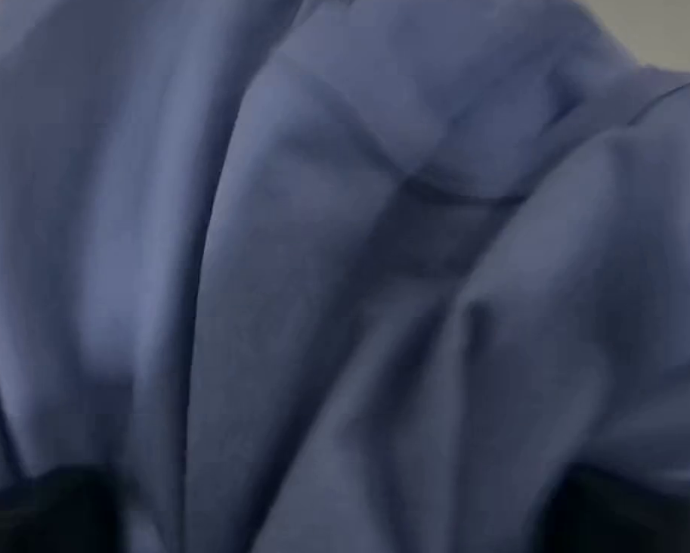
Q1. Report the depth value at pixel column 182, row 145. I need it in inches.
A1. 3.8in

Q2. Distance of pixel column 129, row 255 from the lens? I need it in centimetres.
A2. 9.5cm

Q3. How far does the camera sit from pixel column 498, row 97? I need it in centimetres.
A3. 10.0cm

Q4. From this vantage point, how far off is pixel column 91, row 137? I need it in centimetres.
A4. 10.0cm

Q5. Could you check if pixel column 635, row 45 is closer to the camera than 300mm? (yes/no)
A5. yes

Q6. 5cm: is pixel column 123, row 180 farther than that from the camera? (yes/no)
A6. yes

